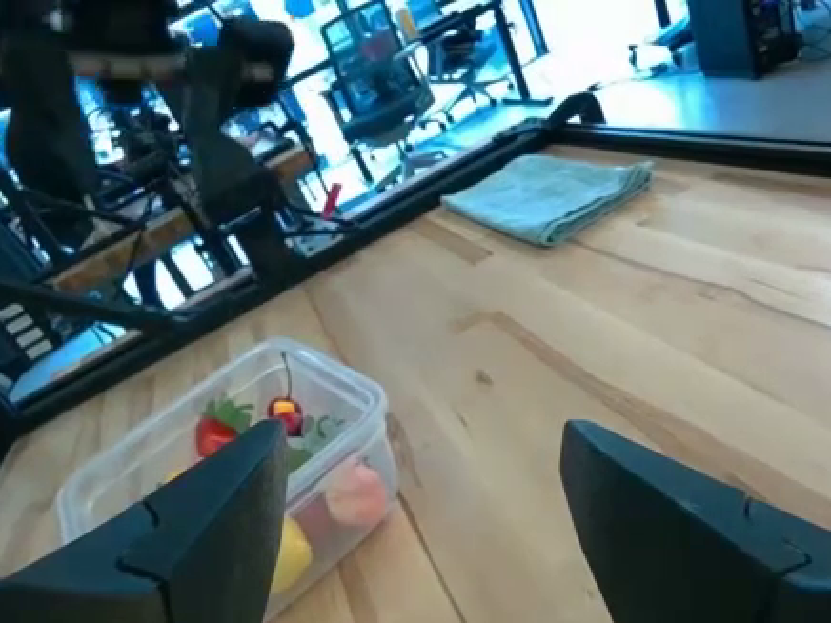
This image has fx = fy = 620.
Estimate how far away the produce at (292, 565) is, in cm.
30.5
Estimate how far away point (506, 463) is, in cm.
32.9
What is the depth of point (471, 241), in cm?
60.9
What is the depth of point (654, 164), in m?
0.569
